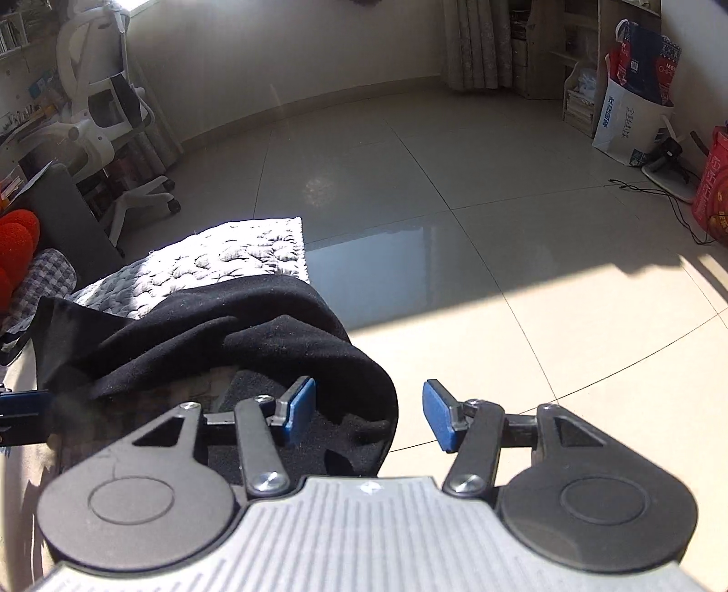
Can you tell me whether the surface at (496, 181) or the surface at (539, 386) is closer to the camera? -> The surface at (539, 386)
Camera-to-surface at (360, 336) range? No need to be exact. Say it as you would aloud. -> Sixty-eight centimetres
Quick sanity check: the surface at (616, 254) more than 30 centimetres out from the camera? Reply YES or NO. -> YES
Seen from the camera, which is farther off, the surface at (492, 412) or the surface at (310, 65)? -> The surface at (310, 65)
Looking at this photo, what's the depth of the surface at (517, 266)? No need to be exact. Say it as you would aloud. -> Seventy-three centimetres
